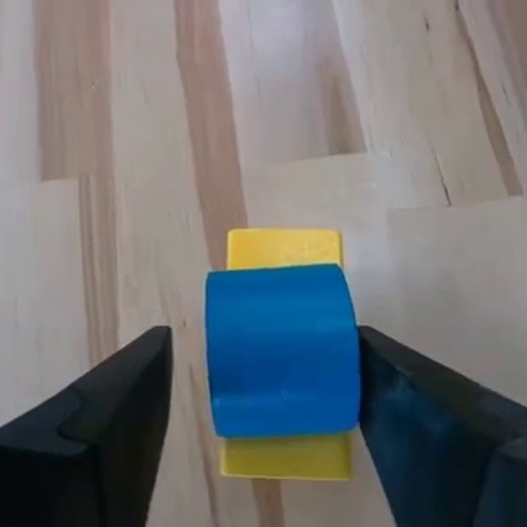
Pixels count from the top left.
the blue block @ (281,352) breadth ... 1 inch
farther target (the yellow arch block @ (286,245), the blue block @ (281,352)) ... The yellow arch block
